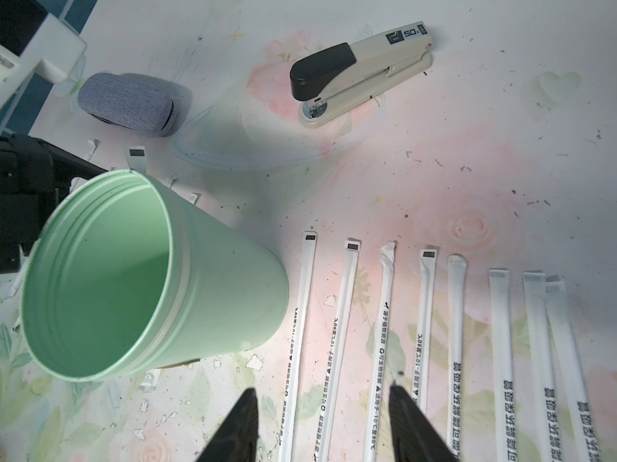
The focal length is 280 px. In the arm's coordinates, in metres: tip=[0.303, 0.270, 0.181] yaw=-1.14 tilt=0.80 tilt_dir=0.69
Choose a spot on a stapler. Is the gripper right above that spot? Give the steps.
Stapler: at (346, 73)
Going straight down, the gripper lands at: (366, 358)
Offset right in the picture: about -0.003 m
Offset up in the picture: about 0.250 m
Picture right, in the arm's axes = (cos(yaw), sin(yaw)) = (cos(-1.14), sin(-1.14)) = (0.418, -0.909)
Picture up, in the arm's axes = (-sin(yaw), cos(yaw)) = (0.909, 0.418)
Move = offset right * picture right + offset up * picture up = -0.003 * (0.418, -0.909) + 0.250 * (0.909, 0.418) = (0.226, 0.107) m
Target = tip + move = (0.303, 0.270) + (0.226, 0.107) = (0.529, 0.377) m
Length of the move = sqrt(0.226^2 + 0.107^2) = 0.250 m
Lined up (within 0.02 m)? 0.250 >= 0.02, so no
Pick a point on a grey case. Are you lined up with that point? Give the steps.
Grey case: at (131, 104)
Going straight down, the gripper lands at: (366, 358)
Offset right in the picture: about -0.287 m
Offset up in the picture: about 0.284 m
Picture right, in the arm's axes = (cos(yaw), sin(yaw)) = (cos(-1.14), sin(-1.14)) = (0.418, -0.909)
Picture up, in the arm's axes = (-sin(yaw), cos(yaw)) = (0.909, 0.418)
Move = offset right * picture right + offset up * picture up = -0.287 * (0.418, -0.909) + 0.284 * (0.909, 0.418) = (0.138, 0.380) m
Target = tip + move = (0.303, 0.270) + (0.138, 0.380) = (0.441, 0.650) m
Length of the move = sqrt(0.138^2 + 0.380^2) = 0.404 m
Lined up (within 0.02 m)? 0.404 >= 0.02, so no
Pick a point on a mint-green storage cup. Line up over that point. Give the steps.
Mint-green storage cup: at (106, 317)
Going straight down, the gripper lands at: (366, 358)
Offset right in the picture: about -0.176 m
Offset up in the picture: about 0.028 m
Picture right, in the arm's axes = (cos(yaw), sin(yaw)) = (cos(-1.14), sin(-1.14)) = (0.418, -0.909)
Picture up, in the arm's axes = (-sin(yaw), cos(yaw)) = (0.909, 0.418)
Move = offset right * picture right + offset up * picture up = -0.176 * (0.418, -0.909) + 0.028 * (0.909, 0.418) = (-0.048, 0.172) m
Target = tip + move = (0.303, 0.270) + (-0.048, 0.172) = (0.255, 0.442) m
Length of the move = sqrt((-0.048)^2 + 0.172^2) = 0.179 m
Lined up already (within 0.02 m)? 0.179 >= 0.02, so no
